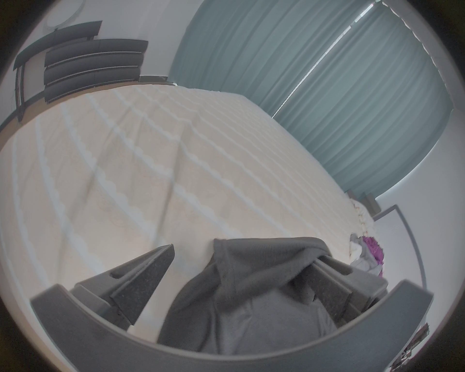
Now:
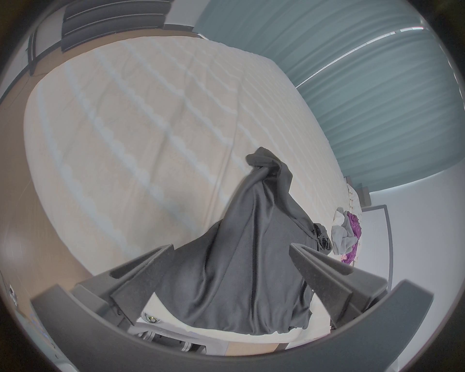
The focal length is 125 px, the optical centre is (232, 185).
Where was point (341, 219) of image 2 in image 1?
[359, 250]
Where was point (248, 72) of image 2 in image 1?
[206, 110]
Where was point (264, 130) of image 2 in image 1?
[225, 184]
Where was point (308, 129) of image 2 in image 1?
[293, 158]
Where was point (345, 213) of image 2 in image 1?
[360, 239]
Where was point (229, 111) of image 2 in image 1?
[162, 171]
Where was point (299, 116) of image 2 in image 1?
[279, 145]
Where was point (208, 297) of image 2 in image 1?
out of view
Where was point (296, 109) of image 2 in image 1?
[274, 139]
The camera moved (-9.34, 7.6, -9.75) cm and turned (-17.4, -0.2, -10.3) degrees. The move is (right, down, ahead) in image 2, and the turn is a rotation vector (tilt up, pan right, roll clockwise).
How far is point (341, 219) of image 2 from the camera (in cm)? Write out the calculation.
In image 1: (359, 250)
Lens distortion: too large to triangulate
Estimated depth: about 53.3 cm
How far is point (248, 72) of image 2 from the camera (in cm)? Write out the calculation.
In image 1: (206, 110)
Lens distortion: too large to triangulate
Estimated depth: about 39.4 cm
